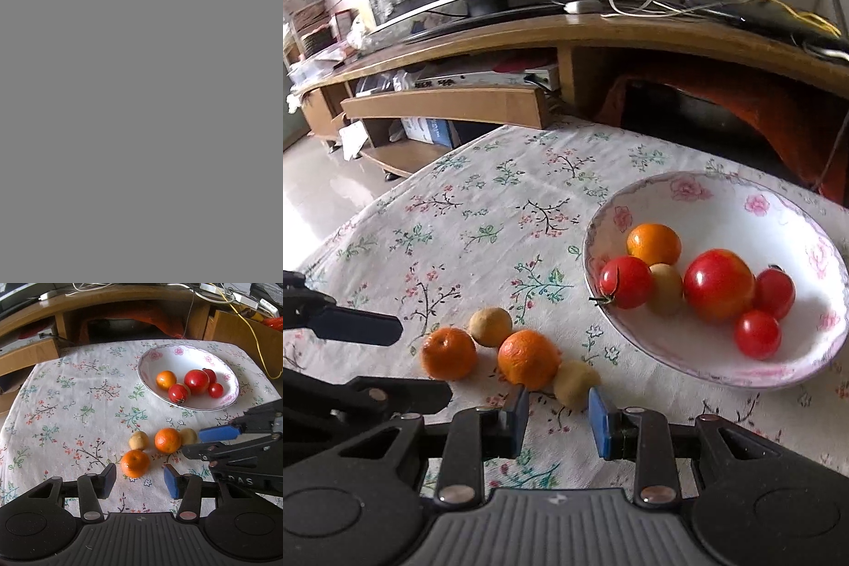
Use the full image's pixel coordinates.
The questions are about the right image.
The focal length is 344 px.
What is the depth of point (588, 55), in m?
0.35
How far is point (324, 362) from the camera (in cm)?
21.6
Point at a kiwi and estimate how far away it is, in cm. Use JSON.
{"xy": [574, 382], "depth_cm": 17.2}
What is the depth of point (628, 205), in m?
0.24
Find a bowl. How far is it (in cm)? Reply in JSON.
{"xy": [829, 334], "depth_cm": 15.2}
